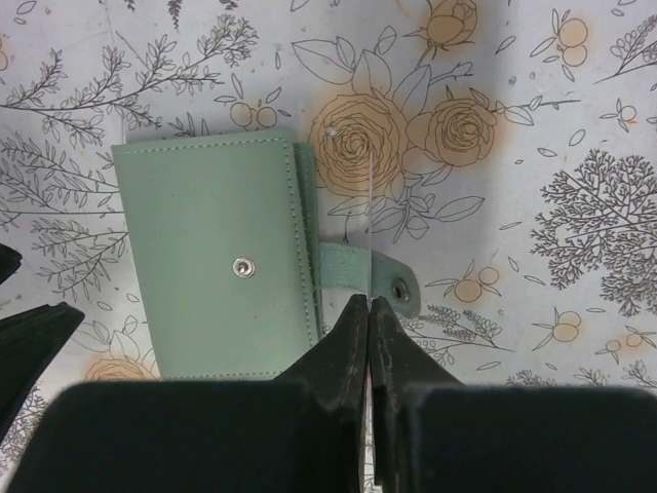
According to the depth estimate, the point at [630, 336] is 18 cm from the camera.
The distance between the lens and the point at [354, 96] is 17 cm.
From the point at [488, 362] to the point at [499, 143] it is 10 cm.
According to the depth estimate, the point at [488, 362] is 20 cm from the camera.
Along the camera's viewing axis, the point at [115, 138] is 19 cm out.
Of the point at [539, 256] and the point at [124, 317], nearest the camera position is the point at [539, 256].
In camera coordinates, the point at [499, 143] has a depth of 17 cm.
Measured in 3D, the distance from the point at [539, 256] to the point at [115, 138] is 18 cm.
